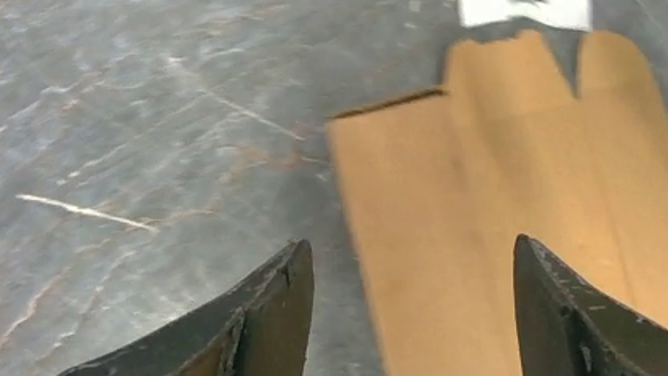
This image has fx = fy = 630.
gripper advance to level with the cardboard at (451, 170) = 0.083 meters.
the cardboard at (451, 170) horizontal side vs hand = Right.
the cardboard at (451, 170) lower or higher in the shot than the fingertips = Higher.
